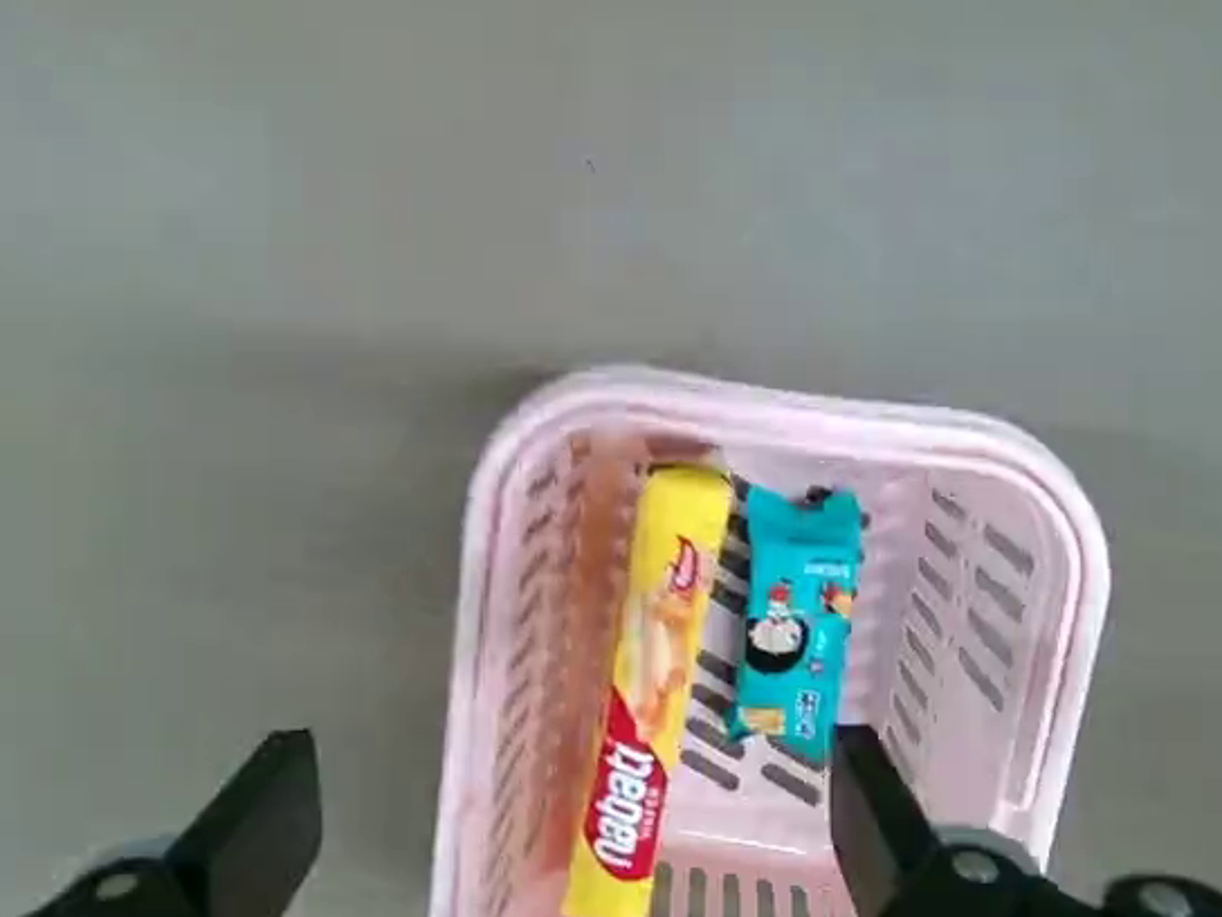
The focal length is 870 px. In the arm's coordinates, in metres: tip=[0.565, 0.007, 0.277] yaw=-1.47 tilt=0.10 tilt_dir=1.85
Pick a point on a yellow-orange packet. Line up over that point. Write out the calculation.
Yellow-orange packet: pixel (645, 729)
Spot straight below the gripper: (654, 511)
Gap right in the picture ≈ -0.004 m
Gap up in the picture ≈ -0.087 m
Picture right, in the arm's axes = (cos(yaw), sin(yaw)) = (cos(-1.47), sin(-1.47)) = (0.101, -0.995)
Picture up, in the arm's axes = (-sin(yaw), cos(yaw)) = (0.995, 0.101)
Move = gap right * picture right + gap up * picture up = -0.004 * (0.101, -0.995) + (-0.087) * (0.995, 0.101) = (-0.087, -0.005) m
Goal = tip + move = (0.565, 0.007) + (-0.087, -0.005) = (0.478, 0.002) m
Length of the move = sqrt((-0.087)^2 + (-0.005)^2) = 0.087 m
Lined up before the move (within 0.02 m)? 0.087 >= 0.02, so no
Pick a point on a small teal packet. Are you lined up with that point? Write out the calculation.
Small teal packet: pixel (794, 619)
Spot straight below the gripper: (654, 511)
Gap right in the picture ≈ 0.058 m
Gap up in the picture ≈ -0.062 m
Picture right, in the arm's axes = (cos(yaw), sin(yaw)) = (cos(-1.47), sin(-1.47)) = (0.101, -0.995)
Picture up, in the arm's axes = (-sin(yaw), cos(yaw)) = (0.995, 0.101)
Move = gap right * picture right + gap up * picture up = 0.058 * (0.101, -0.995) + (-0.062) * (0.995, 0.101) = (-0.056, -0.064) m
Goal = tip + move = (0.565, 0.007) + (-0.056, -0.064) = (0.509, -0.057) m
Length of the move = sqrt((-0.056)^2 + (-0.064)^2) = 0.085 m
Lined up (within 0.02 m)? 0.085 >= 0.02, so no
